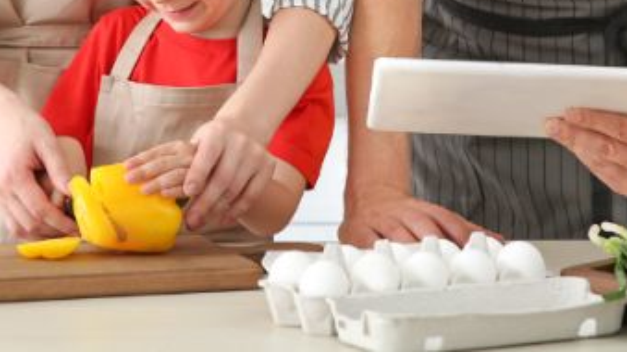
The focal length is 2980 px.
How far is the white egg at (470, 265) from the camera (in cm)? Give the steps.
Edge pixels: (448, 264), (497, 265)
Physical size ≈ 4.2 cm
Apparent size = √((497 − 448)² + (265 − 264)²) = 49 px
Depth = focal length × physical size / apparent size = 2980 × 4.2 / 49 = 255.4 cm
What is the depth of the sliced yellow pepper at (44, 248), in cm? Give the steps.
Edge pixels: (17, 254), (81, 245)
Physical size ≈ 6.1 cm
Apparent size = √((81 − 17)² + (254 − 245)²) = 65 px
Depth = focal length × physical size / apparent size = 2980 × 6.1 / 65 = 279.7 cm
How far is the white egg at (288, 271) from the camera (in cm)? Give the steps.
Edge pixels: (268, 261), (313, 261)
Physical size ≈ 3.9 cm
Apparent size = 313 − 268 = 45 px
Depth = focal length × physical size / apparent size = 2980 × 3.9 / 45 = 258.3 cm
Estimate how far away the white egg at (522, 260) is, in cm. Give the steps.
Edge pixels: (495, 262), (545, 262)
Physical size ≈ 4.4 cm
Apparent size = 545 − 495 = 50 px
Depth = focal length × physical size / apparent size = 2980 × 4.4 / 50 = 262.2 cm
